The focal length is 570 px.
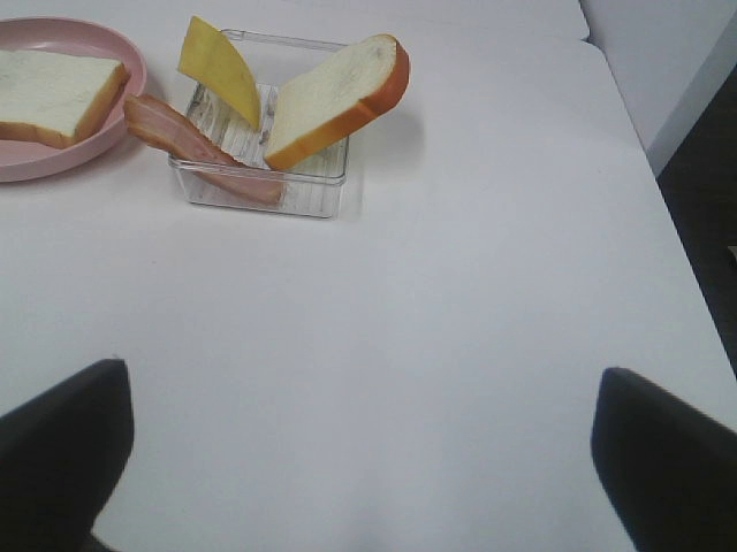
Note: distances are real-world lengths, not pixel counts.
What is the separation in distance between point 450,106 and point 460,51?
100 mm

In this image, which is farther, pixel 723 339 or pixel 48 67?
pixel 48 67

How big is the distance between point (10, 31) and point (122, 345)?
1.155 ft

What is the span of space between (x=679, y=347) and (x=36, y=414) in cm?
41.9

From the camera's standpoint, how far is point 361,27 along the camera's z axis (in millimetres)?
644

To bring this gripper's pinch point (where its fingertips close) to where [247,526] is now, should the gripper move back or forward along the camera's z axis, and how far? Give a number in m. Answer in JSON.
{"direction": "forward", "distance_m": 0.193}

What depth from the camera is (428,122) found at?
547 mm

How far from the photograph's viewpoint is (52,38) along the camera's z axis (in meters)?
0.546

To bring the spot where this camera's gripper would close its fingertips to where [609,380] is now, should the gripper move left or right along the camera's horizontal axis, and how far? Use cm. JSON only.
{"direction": "right", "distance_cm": 4.8}

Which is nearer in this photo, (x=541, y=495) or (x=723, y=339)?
(x=541, y=495)

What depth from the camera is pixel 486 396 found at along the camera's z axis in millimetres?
373

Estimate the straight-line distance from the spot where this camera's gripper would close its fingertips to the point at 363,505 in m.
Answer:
0.232

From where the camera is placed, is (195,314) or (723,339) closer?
(195,314)

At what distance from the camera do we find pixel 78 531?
0.326 ft

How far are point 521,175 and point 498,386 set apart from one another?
0.212 metres

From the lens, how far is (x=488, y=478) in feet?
1.113

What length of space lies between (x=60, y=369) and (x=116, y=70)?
282mm

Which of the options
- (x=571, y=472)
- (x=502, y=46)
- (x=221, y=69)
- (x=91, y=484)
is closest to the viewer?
(x=91, y=484)

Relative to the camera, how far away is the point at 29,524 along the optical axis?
3.34 inches

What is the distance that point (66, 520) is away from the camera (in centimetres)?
9.5

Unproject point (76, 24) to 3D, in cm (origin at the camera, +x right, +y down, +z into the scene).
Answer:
(-27.1, -21.5, 54.0)

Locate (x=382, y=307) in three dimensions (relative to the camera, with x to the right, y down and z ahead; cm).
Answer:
(1.0, 3.7, 41.0)

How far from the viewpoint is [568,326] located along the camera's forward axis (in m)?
0.412

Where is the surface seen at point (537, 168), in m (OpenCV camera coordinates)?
(0.151, -0.078, 0.517)

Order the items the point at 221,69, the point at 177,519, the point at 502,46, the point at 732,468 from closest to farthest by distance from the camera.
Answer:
the point at 732,468, the point at 177,519, the point at 221,69, the point at 502,46

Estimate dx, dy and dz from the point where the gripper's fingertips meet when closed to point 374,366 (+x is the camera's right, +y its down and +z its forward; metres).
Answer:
(0.004, 0.042, 0.260)

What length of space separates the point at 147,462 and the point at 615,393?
0.293 meters
